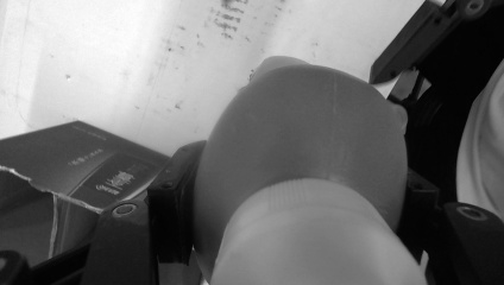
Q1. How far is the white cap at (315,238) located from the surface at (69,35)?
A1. 42.0 cm

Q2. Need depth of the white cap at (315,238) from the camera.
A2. 4.6 cm

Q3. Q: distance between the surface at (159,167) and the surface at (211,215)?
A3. 29.0 cm

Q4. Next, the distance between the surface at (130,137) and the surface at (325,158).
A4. 36.8 cm

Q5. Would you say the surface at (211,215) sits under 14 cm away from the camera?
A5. Yes

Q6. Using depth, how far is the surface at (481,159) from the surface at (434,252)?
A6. 44.8 cm

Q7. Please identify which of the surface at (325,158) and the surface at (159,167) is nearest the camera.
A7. The surface at (325,158)

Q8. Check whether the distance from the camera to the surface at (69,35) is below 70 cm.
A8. Yes

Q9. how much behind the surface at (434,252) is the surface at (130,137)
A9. 31.1 cm

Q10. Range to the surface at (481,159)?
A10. 39.4 cm

